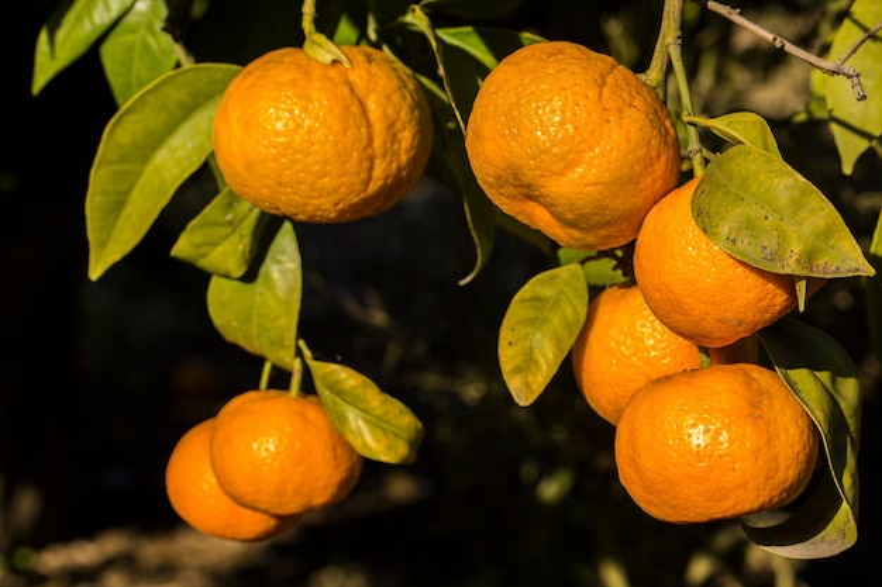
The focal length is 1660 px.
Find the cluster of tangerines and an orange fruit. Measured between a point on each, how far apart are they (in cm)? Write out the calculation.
Cluster of tangerines: pixel (674, 292), depth ≈ 50.6 cm
Orange fruit: pixel (321, 134), depth ≈ 54.5 cm
Gap across the image ≈ 12.2 cm
Depth gap = 54.5 − 50.6 = 3.9 cm
Distance = √(gap across the image² + depth gap²) = √(12.2² + 3.9²) = 12.8 cm
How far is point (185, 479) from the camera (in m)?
0.645
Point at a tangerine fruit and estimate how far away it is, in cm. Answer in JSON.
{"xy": [703, 279], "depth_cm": 50.0}
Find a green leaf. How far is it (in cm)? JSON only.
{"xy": [839, 439], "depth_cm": 53.0}
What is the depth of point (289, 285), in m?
0.630
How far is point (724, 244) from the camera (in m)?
0.486
